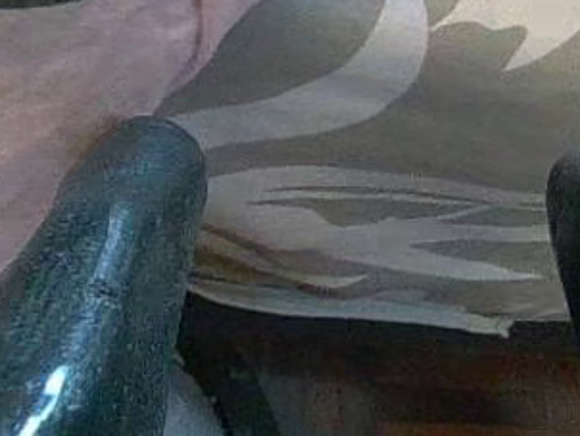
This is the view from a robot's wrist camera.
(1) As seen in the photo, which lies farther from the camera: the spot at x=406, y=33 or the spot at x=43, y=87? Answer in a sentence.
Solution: I'd go with the spot at x=406, y=33.
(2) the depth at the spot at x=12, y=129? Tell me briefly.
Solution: Maybe 92mm.
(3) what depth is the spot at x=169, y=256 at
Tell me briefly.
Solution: Estimated at 89mm.
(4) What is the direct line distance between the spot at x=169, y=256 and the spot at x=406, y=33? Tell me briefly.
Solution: Looks like 83mm.
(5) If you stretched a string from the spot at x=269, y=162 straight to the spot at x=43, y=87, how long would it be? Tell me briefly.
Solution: Around 103mm, point to point.
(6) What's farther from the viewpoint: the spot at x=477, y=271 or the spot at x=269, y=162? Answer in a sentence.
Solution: The spot at x=477, y=271 is further away.
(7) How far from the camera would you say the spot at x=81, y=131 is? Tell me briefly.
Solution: About 101mm.
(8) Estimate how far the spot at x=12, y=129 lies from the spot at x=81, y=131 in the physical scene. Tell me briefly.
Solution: 10mm
